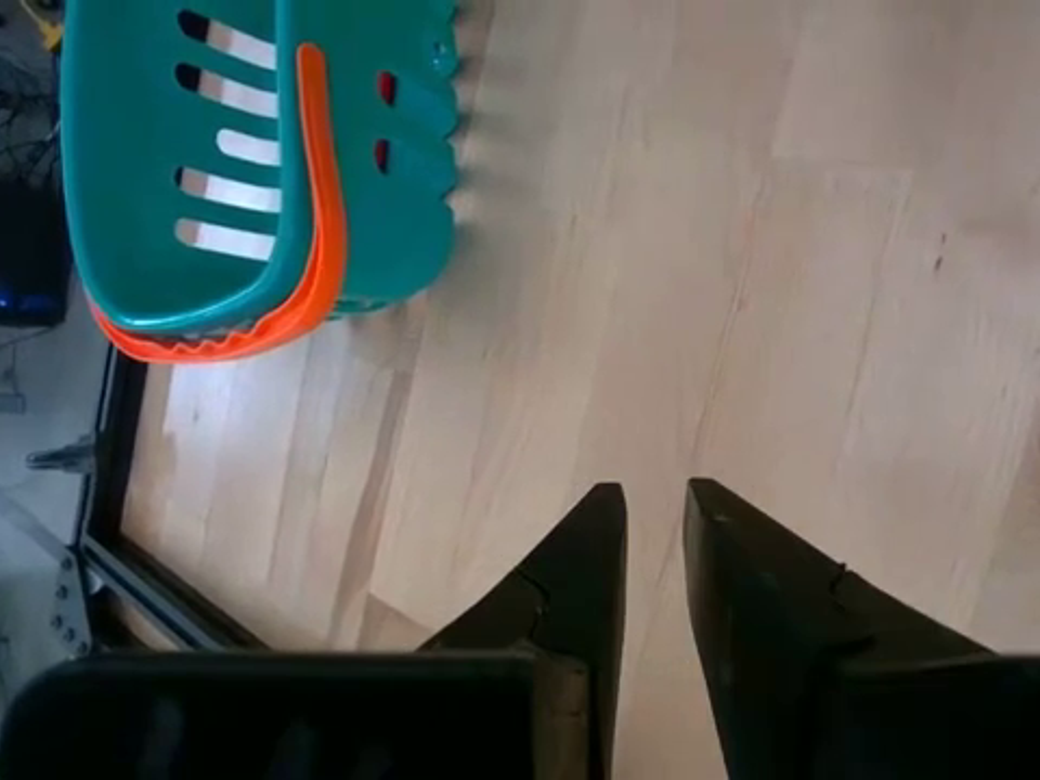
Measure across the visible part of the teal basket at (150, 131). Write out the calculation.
True size ≈ 17.0 cm
Edges: (63, 167), (453, 167)
Size in pixels = 453 - 63 = 390 px
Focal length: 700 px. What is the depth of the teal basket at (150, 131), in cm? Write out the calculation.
Distance from the camera = focal length * true size / size in pixels = 700 * 17.0 / 390 = 30.5 cm
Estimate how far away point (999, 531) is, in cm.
19.6
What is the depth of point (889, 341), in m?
0.214
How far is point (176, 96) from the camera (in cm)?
33.5
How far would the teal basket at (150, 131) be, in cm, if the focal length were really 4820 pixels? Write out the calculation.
Distance from the camera = focal length * true size / size in pixels = 4820 * 17.0 / 390 = 210.1 cm
